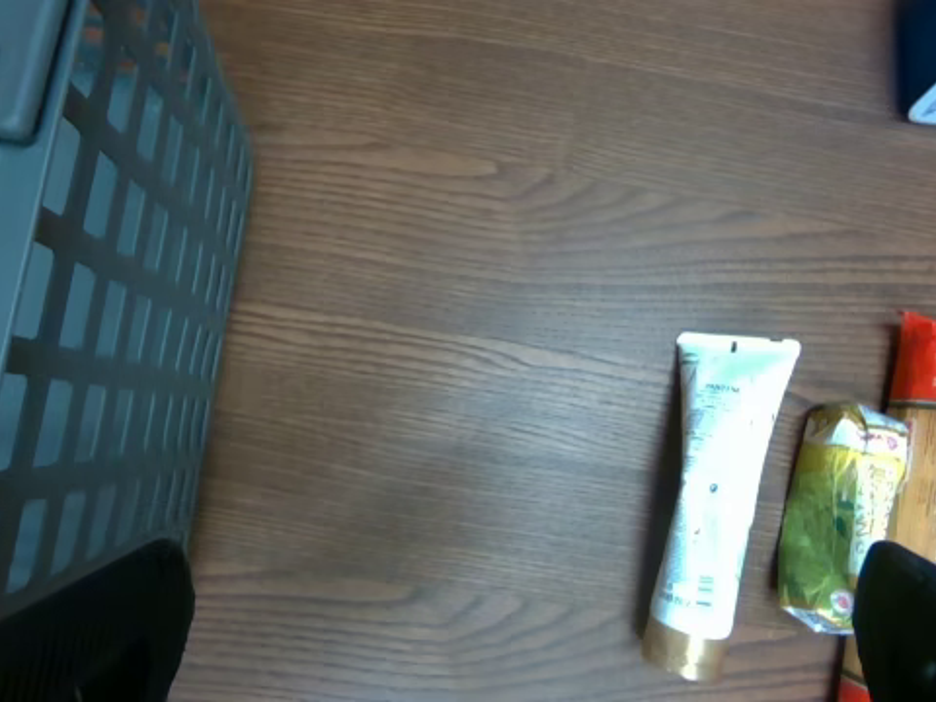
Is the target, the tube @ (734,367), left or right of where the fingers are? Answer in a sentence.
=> The lateral correction needed for the tube @ (734,367) is to the right.
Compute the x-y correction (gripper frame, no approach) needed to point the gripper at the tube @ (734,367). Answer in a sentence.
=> In the tool frame, pointing the fingers straight at the tube @ (734,367) calls for a shift of 0.138 m to the right and 0.111 m down.
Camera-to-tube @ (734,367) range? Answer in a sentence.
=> From the lens, the tube @ (734,367) is about 0.397 m away.
